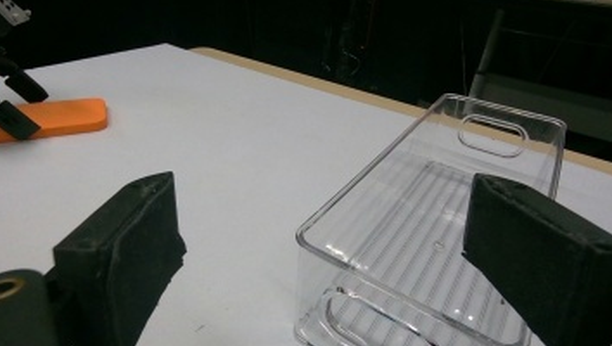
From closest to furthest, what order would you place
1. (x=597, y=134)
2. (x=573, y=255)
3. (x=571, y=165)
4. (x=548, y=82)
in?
(x=573, y=255)
(x=571, y=165)
(x=597, y=134)
(x=548, y=82)

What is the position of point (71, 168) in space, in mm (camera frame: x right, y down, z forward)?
(-216, -4, 334)

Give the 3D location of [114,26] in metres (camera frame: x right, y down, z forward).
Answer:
(-0.635, -0.486, 1.206)

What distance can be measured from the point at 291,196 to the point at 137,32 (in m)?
1.226

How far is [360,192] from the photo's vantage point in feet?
0.764

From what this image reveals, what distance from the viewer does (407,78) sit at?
6.008ft

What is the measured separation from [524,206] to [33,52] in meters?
1.331

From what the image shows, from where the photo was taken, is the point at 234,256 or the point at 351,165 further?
the point at 351,165

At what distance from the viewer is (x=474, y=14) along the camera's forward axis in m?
1.649

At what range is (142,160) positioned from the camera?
0.357m

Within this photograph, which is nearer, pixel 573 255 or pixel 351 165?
pixel 573 255

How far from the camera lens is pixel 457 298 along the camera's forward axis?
24.6cm

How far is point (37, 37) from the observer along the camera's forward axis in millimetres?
1035

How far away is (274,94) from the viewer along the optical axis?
20.79 inches

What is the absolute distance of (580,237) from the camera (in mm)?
69

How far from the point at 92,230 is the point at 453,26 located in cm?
189.8

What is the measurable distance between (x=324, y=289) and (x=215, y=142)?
0.833ft

